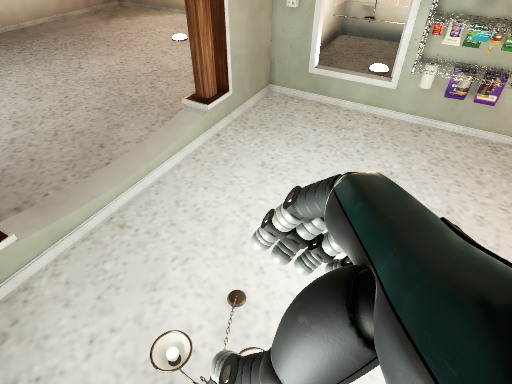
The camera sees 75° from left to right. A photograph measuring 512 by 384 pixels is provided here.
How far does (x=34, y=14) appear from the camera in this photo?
23.235 ft

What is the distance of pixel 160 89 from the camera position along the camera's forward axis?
4.491 meters

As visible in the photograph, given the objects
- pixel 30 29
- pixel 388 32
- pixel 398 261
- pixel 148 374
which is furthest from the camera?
pixel 30 29

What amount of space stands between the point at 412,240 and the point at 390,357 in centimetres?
3.1

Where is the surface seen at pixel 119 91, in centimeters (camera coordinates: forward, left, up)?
(444.1, 183.3, 135.0)

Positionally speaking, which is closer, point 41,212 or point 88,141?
point 41,212

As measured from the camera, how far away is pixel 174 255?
2274mm

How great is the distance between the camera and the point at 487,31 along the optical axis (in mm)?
2647

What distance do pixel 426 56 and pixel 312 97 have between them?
131.3cm

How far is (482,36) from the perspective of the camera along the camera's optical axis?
8.844 ft

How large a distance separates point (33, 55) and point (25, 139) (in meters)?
3.004

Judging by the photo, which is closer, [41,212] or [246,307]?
[246,307]

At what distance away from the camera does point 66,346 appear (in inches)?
70.75

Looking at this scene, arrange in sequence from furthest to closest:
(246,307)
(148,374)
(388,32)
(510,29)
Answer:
(388,32)
(510,29)
(246,307)
(148,374)

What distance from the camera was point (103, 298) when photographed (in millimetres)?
2021

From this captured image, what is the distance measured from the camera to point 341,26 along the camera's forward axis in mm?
6268

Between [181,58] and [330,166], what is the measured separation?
363.2 cm

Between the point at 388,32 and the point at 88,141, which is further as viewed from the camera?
the point at 388,32

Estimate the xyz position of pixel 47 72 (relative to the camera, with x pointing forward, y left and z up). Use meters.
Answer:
(4.973, 3.136, 1.797)

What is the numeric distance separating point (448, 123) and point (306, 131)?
152.6cm

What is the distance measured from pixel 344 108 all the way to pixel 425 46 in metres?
1.035

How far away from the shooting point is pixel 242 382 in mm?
129

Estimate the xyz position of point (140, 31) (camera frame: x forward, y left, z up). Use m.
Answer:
(6.695, 2.339, 3.250)
